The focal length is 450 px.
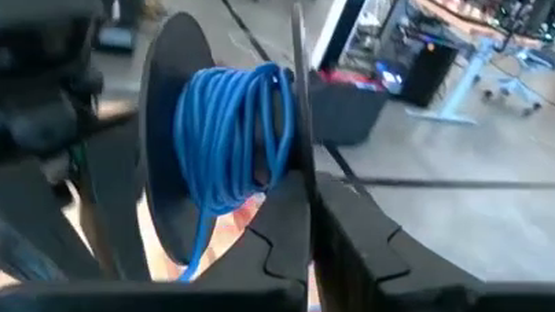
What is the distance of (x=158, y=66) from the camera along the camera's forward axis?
4.71 inches

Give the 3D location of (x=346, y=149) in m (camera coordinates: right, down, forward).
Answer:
(0.416, -0.047, 2.672)

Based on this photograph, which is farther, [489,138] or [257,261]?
[489,138]

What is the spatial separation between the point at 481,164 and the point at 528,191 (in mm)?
327

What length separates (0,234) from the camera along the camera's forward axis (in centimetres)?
15.0

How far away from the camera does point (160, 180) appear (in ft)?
0.385

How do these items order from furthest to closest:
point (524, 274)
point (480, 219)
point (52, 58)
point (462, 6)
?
point (462, 6)
point (480, 219)
point (524, 274)
point (52, 58)

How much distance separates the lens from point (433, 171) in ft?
9.148

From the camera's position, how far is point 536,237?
2514 millimetres

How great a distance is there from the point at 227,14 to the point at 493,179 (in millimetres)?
2660

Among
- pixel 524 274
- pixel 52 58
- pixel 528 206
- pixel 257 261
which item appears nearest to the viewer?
pixel 257 261

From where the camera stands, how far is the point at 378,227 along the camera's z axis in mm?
75

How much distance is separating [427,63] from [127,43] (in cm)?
224.0

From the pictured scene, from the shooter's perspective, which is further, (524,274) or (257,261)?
(524,274)

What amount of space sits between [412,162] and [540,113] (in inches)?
92.88

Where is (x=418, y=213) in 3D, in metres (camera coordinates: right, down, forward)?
(0.735, 0.296, 2.352)

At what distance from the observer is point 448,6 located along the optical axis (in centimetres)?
322.7

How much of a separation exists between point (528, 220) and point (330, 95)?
139.0 centimetres

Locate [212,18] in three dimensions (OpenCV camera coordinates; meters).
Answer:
(-0.590, -1.242, 3.861)

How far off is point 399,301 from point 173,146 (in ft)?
0.278

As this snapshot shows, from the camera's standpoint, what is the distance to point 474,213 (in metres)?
2.529

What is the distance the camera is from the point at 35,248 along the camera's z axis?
0.152 metres

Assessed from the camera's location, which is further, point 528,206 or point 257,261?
point 528,206
